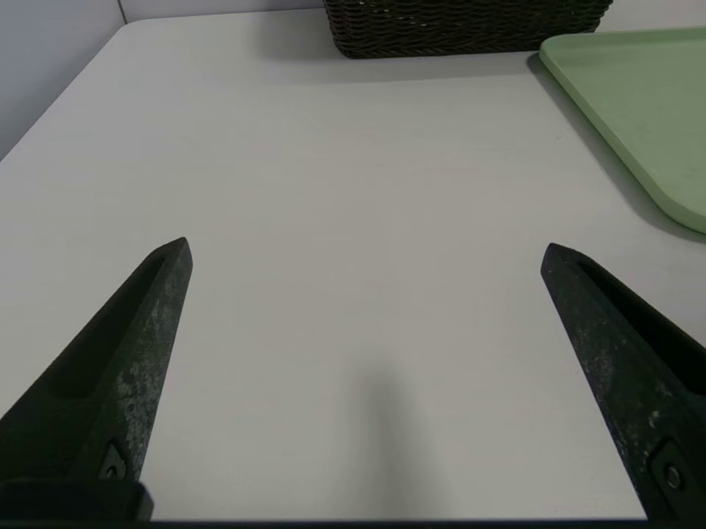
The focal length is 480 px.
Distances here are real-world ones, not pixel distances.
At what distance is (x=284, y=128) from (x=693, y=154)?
273mm

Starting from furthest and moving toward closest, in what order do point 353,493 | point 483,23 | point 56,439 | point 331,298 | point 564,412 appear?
1. point 483,23
2. point 331,298
3. point 564,412
4. point 353,493
5. point 56,439

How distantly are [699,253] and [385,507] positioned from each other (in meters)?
0.206

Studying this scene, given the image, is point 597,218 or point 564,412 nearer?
point 564,412

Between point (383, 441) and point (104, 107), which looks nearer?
point (383, 441)

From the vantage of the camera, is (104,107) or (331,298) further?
(104,107)

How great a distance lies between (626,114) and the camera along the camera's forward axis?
348 millimetres

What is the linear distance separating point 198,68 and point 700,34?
0.455 meters

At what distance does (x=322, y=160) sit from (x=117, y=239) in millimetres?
139

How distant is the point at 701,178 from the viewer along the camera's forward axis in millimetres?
291

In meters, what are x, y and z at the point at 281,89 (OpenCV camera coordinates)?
(-0.061, -0.150, 0.403)

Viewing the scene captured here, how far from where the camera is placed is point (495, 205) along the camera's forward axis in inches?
11.03

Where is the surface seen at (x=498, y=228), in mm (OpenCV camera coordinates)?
(80, -20, 266)

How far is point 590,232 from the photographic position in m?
0.261

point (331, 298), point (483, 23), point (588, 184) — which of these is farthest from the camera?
point (483, 23)

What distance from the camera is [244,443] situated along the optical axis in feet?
0.588

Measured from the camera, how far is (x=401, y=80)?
406mm

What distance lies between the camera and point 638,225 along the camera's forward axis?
0.870 feet

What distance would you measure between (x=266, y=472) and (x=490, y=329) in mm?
113

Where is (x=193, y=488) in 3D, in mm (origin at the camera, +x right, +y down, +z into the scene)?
(-58, 81, 167)

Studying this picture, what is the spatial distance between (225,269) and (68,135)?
0.217m

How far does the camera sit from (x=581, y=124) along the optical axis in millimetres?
345

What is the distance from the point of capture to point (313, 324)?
220 millimetres
